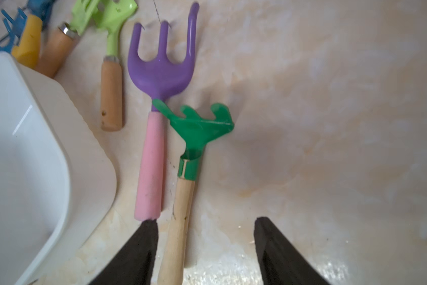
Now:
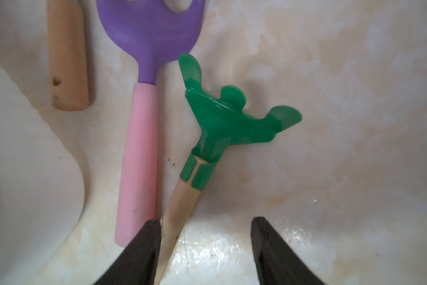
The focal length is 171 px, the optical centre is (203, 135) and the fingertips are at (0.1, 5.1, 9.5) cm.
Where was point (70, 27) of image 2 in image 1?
[113, 79]
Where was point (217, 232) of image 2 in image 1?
[202, 216]
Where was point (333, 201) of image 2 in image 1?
[290, 193]
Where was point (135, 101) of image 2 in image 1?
[149, 123]
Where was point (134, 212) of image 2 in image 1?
[146, 196]
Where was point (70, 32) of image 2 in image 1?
[113, 82]
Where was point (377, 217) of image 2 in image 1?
[325, 207]
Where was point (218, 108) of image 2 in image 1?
[197, 125]
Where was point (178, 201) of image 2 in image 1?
[177, 191]
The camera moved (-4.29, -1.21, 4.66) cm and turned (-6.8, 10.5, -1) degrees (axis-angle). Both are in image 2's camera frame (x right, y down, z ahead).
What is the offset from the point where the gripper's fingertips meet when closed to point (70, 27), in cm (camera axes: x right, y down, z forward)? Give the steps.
Match in image 1: (113, 79)
Lens distortion: small
With the camera's turn undone = (113, 79) rotated by (6.8, -10.5, 1) degrees = (63, 44)
Parallax in y = 44 − 27 = 17 px
Pixels from centre = 44 − 135 = -91 px
Depth = (focal length × move down − pixels from centre × move ahead) ÷ parallax = (171 × (-1.21) − (-91) × 4.66) ÷ 17 = (-206.91 − (-424.06)) ÷ 17 = 217.15 ÷ 17 = 12.8 cm
Right of the camera ≈ -10.1 cm
Down from the camera ≈ -7.6 cm
From the fingertips = (right, down, depth) − fingertips = (-10.1, -7.6, 12.8) − (0.1, 5.1, 9.5) = (-10.2, -12.7, 3.3) cm
Between the fingers? no
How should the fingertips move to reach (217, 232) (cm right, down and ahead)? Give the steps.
Match in image 1: (202, 216)
Lens distortion: small
With the camera's turn undone = (202, 216) rotated by (6.8, -10.5, 1) degrees = (170, 193)
Parallax in x = 170 − 217 = -47 px
Pixels from centre = 170 − 203 = -33 px
Depth = (focal length × move right − pixels from centre × move ahead) ÷ parallax = (171 × (-4.29) − (-33) × 4.66) ÷ (-47) = (-733.59 − (-153.78)) ÷ (-47) = -579.81 ÷ (-47) = 12.3 cm
Right of the camera ≈ 1.0 cm
Down from the camera ≈ 6.5 cm
From the fingertips = (right, down, depth) − fingertips = (1.0, 6.5, 12.3) − (0.1, 5.1, 9.5) = (0.9, 1.4, 2.8) cm
Between the fingers? no
